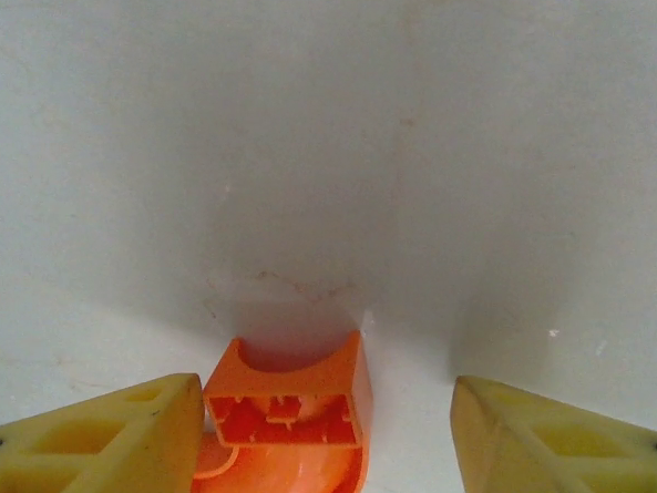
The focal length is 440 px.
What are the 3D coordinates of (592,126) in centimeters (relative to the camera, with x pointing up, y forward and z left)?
(2.0, 7.3, -4.4)

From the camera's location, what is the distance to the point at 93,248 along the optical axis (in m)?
0.101

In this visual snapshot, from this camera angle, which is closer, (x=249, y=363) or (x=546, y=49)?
(x=546, y=49)

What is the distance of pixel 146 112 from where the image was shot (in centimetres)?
8.4

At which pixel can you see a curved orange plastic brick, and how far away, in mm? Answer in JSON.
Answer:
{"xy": [286, 418], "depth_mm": 88}

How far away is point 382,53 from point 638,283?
6.5cm

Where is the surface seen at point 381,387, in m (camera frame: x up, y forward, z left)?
(-0.033, 0.104, -0.013)

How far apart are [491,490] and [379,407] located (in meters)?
0.036

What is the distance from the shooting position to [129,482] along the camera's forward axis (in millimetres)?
61

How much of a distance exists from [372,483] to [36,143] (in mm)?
118

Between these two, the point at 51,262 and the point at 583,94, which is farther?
the point at 51,262

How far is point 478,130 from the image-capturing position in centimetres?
7.6

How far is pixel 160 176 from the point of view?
9.0cm

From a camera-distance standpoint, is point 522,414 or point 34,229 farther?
point 34,229

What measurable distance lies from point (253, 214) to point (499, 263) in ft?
0.165

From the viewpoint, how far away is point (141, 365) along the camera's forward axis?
114 mm

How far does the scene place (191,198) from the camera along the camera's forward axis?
0.091 m

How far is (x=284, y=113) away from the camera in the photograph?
3.15 inches
